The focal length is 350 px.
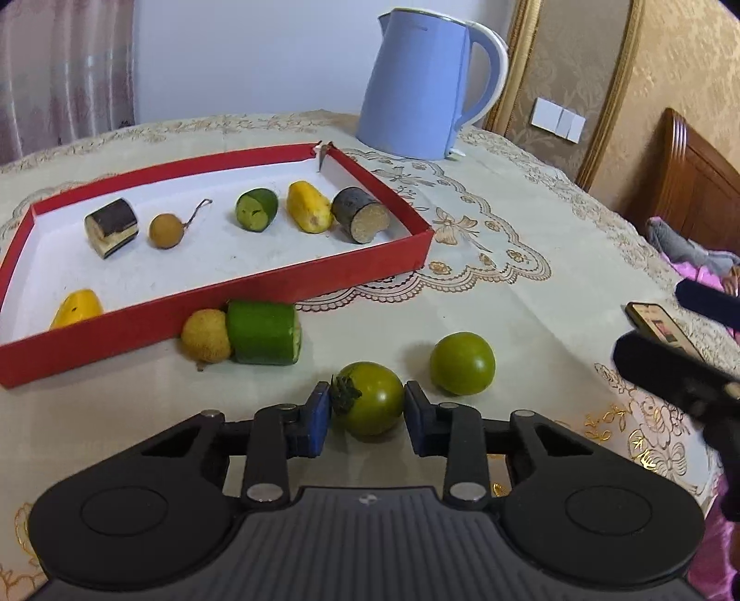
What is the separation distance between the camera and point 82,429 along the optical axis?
122 millimetres

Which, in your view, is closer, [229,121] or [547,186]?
[229,121]

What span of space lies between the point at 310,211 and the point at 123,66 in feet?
4.171

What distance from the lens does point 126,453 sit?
64mm

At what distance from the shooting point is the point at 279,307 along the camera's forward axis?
171 millimetres

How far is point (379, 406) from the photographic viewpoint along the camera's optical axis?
0.136 meters

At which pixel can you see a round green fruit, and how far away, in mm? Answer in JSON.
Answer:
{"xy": [462, 362], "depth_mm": 172}

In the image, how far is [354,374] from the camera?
0.469 feet

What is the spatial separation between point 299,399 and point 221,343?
48mm

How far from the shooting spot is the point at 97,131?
0.829 metres

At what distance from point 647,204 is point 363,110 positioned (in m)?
1.148

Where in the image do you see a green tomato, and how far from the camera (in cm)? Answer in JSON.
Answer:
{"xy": [368, 397], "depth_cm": 13.7}

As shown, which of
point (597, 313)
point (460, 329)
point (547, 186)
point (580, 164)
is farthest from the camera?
point (580, 164)

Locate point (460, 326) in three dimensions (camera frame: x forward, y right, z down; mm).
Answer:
(229, 63, 13)

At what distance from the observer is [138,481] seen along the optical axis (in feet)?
0.180

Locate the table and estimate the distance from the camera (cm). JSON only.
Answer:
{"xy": [531, 297], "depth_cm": 27.2}

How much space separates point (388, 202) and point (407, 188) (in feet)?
0.331

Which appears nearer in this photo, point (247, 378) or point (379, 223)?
point (247, 378)

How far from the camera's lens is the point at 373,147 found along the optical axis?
48.1 centimetres

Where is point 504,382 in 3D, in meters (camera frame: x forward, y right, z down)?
(0.199, 0.085, 0.046)

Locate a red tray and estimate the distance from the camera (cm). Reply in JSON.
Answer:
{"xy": [277, 283], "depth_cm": 18.9}
